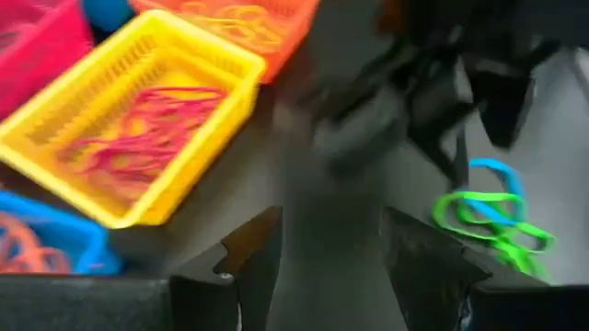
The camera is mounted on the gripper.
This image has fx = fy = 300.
<question>Project the fingertip-to-yellow basket located at 162,53 vector onto the approach axis: how long is it (inches)? Reply in plain English.</question>
<answer>Only counting the approach direction, the yellow basket located at 162,53 is forward of the fingertip plane by 7.2 in.</answer>
<question>Should you shift left or right to be lined up with the blue basket located at 68,231? Reply in plain English.</question>
<answer>Relative to the gripper, the blue basket located at 68,231 is on the left.</answer>
<question>Side offset from my fingertips to the orange basket located at 264,24 (inches)? Reply in plain English.</question>
<answer>Seen from the wrist camera, the orange basket located at 264,24 is offset from the fingertips by 1.8 in left.</answer>
<question>lateral/vertical alignment correction for the yellow basket located at 162,53
(in inches) Reply in plain English.</question>
<answer>Before approaching the yellow basket located at 162,53, the arm must first move 5.1 in left and 2.4 in up.</answer>
<question>Which way should the end effector shift to line up with the red basket located at 46,37, left or right? Reply in plain English.</question>
<answer>Relative to the end effector, the red basket located at 46,37 falls on the left.</answer>
<question>How much farther forward along the gripper's axis is the red basket located at 46,37 than the fingertips (inches)? Reply in plain English.</question>
<answer>The forward distance from the fingertips along the gripper's pointing direction to the red basket located at 46,37 is 6.2 in.</answer>
